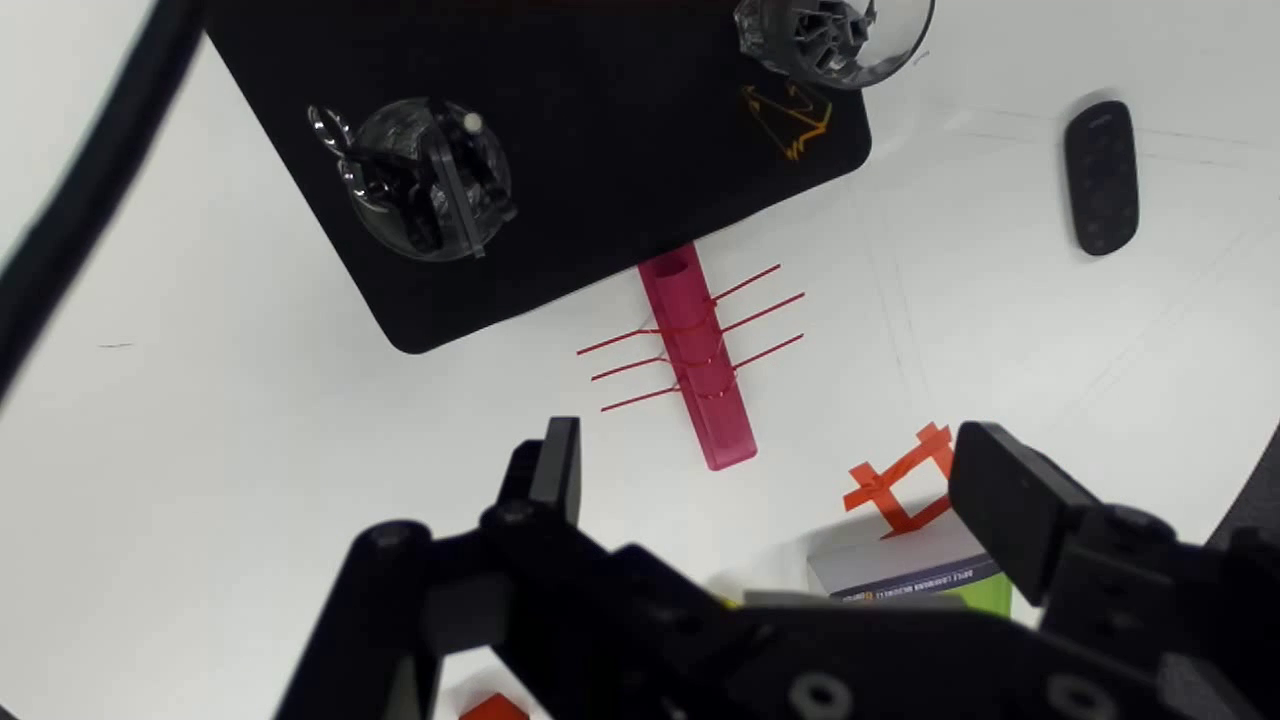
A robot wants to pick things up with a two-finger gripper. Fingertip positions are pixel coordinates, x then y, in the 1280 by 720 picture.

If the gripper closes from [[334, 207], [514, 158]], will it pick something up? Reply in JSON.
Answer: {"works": true}

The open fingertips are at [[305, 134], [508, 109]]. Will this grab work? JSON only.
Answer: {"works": false, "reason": "slips"}

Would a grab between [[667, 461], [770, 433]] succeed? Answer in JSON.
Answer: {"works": false, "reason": "off_balance"}

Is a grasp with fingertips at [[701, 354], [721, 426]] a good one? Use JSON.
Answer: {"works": false, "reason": "too_narrow"}

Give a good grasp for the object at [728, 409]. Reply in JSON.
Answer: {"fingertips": [[669, 394], [749, 377]]}

